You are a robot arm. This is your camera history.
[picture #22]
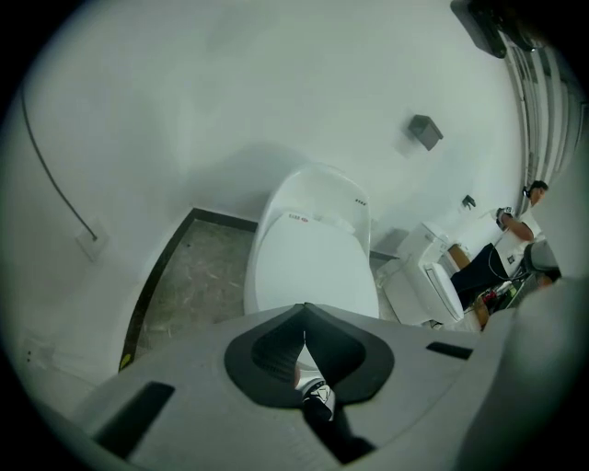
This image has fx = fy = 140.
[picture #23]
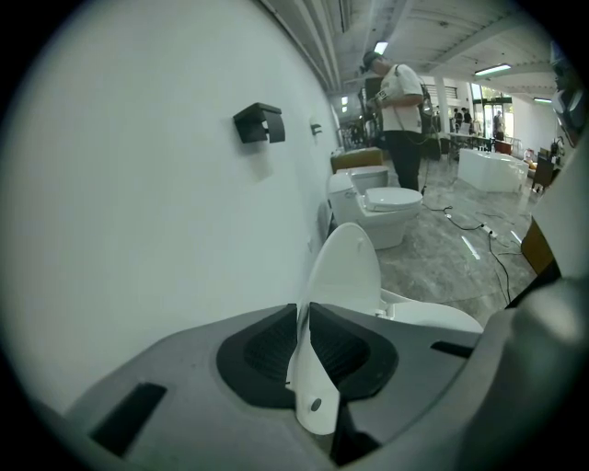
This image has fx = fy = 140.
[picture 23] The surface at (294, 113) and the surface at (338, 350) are 1210 mm apart.
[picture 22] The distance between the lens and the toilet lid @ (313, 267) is 347 mm.
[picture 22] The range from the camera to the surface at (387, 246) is 1227 mm.
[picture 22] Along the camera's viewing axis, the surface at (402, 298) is 880 mm out.
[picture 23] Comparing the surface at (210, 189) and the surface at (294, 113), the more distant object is the surface at (294, 113).
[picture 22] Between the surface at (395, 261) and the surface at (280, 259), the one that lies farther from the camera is the surface at (395, 261).
